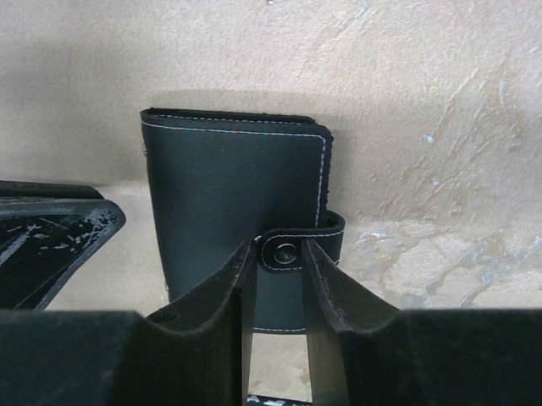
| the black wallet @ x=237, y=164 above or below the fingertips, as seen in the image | above |
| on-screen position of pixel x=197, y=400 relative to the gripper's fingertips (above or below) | below |
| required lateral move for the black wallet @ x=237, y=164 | left |
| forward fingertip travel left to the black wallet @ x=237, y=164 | 2 cm |
